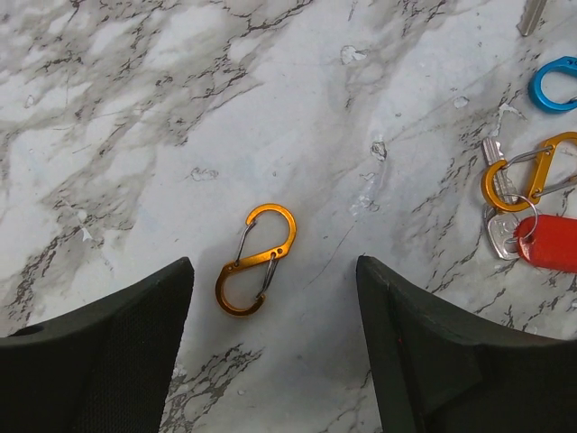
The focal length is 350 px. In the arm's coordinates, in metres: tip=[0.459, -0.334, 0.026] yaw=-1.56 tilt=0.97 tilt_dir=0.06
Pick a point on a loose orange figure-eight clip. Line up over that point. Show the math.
Loose orange figure-eight clip: pixel (256, 260)
Going straight down, the gripper lands at: (275, 264)
Offset right in the picture ≈ -0.008 m
Offset up in the picture ≈ 0.002 m
Picture right, in the arm's axes = (cos(yaw), sin(yaw)) = (cos(-1.56), sin(-1.56)) = (0.011, -1.000)
Picture up, in the arm's axes = (-sin(yaw), cos(yaw)) = (1.000, 0.011)
Move = offset right · picture right + offset up · picture up = -0.008 · (0.011, -1.000) + 0.002 · (1.000, 0.011) = (0.002, 0.008) m
Goal = tip + move = (0.459, -0.334) + (0.002, 0.008) = (0.461, -0.326) m
Distance to move = √(0.002² + 0.008²) = 0.008 m
Lined up before moving (within 0.02 m)? 0.008 < 0.02, so yes
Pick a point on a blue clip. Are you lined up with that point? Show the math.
Blue clip: pixel (554, 84)
Going straight down, the gripper lands at: (275, 264)
Offset right in the picture ≈ 0.122 m
Offset up in the picture ≈ 0.076 m
Picture right, in the arm's axes = (cos(yaw), sin(yaw)) = (cos(-1.56), sin(-1.56)) = (0.011, -1.000)
Picture up, in the arm's axes = (-sin(yaw), cos(yaw)) = (1.000, 0.011)
Move = offset right · picture right + offset up · picture up = 0.122 · (0.011, -1.000) + 0.076 · (1.000, 0.011) = (0.077, -0.121) m
Goal = tip + move = (0.459, -0.334) + (0.077, -0.121) = (0.536, -0.455) m
Distance to move = √(0.077² + (-0.121)²) = 0.143 m
Lined up (within 0.02 m)? 0.143 ≥ 0.02, so no
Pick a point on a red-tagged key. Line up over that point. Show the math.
Red-tagged key: pixel (542, 243)
Going straight down, the gripper lands at: (275, 264)
Offset right in the picture ≈ 0.111 m
Offset up in the picture ≈ 0.008 m
Picture right, in the arm's axes = (cos(yaw), sin(yaw)) = (cos(-1.56), sin(-1.56)) = (0.011, -1.000)
Picture up, in the arm's axes = (-sin(yaw), cos(yaw)) = (1.000, 0.011)
Move = offset right · picture right + offset up · picture up = 0.111 · (0.011, -1.000) + 0.008 · (1.000, 0.011) = (0.009, -0.111) m
Goal = tip + move = (0.459, -0.334) + (0.009, -0.111) = (0.468, -0.445) m
Distance to move = √(0.009² + (-0.111)²) = 0.111 m
Lined up before moving (within 0.02 m)? 0.111 ≥ 0.02, so no
